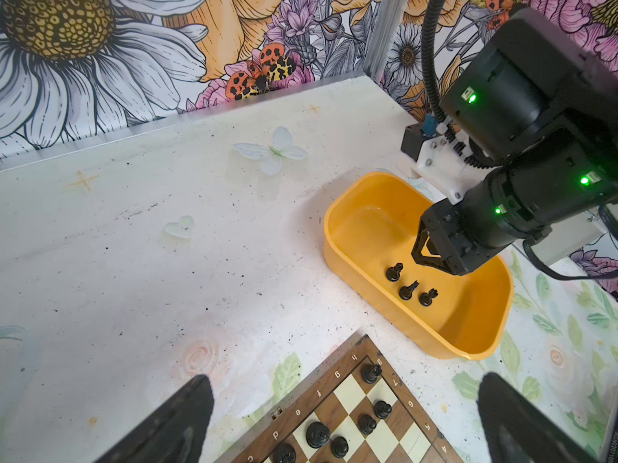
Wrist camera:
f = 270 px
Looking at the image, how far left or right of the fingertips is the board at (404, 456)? Right 5.9 centimetres.
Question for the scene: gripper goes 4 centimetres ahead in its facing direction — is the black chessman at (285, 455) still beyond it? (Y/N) Y.
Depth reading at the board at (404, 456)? 27.3 centimetres.
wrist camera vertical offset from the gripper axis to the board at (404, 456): Down 21.9 centimetres.
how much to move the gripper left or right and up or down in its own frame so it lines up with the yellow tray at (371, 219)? Right 4.3 centimetres; down 8.7 centimetres.
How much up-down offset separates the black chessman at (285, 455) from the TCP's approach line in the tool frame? Down 18.6 centimetres.
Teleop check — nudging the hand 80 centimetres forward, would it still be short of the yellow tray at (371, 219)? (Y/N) N.
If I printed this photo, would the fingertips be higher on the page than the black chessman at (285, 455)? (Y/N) Y.
